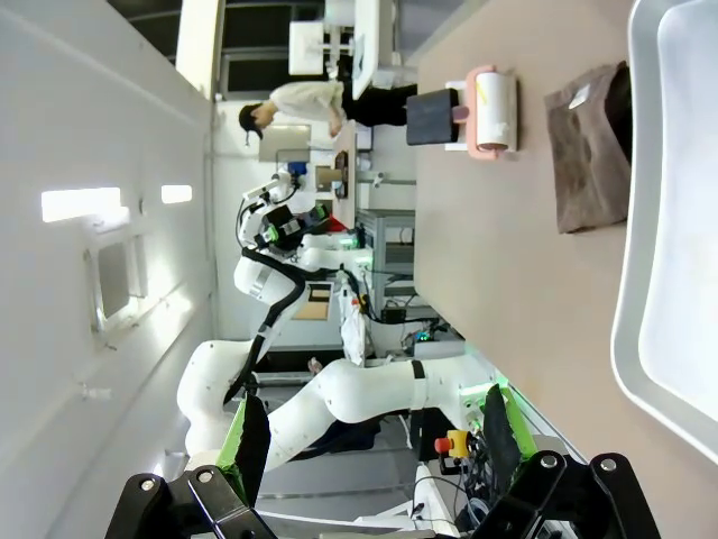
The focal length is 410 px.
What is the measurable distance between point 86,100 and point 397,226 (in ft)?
7.183

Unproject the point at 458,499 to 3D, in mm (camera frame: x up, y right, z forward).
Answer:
(-584, 262, 957)

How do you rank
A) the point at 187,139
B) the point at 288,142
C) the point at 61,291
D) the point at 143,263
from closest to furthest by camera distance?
the point at 61,291 < the point at 143,263 < the point at 187,139 < the point at 288,142

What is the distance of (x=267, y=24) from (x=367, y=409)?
557.4 cm

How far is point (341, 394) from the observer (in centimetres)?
77.6

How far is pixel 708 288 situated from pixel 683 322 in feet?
0.127

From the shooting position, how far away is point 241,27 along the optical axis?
15.520 feet

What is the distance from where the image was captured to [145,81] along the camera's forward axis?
2914 mm

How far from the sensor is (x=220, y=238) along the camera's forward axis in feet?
17.940

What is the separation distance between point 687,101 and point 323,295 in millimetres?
3010

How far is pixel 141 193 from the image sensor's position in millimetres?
3105

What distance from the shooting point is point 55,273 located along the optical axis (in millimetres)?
1899

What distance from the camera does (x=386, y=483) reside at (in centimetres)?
345.6

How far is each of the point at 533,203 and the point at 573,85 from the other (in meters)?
0.169

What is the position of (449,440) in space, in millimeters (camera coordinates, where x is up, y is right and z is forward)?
(-427, 237, 1003)

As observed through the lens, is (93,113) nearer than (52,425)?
No

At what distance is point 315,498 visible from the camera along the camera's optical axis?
3328 mm

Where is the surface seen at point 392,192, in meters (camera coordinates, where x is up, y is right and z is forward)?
(0.623, 0.245, 2.979)

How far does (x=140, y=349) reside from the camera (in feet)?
9.828

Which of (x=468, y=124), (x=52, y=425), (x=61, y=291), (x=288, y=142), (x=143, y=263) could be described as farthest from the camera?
(x=288, y=142)

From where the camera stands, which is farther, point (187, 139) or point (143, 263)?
point (187, 139)

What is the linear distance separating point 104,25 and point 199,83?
269.4 cm

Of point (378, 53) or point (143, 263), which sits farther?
point (143, 263)
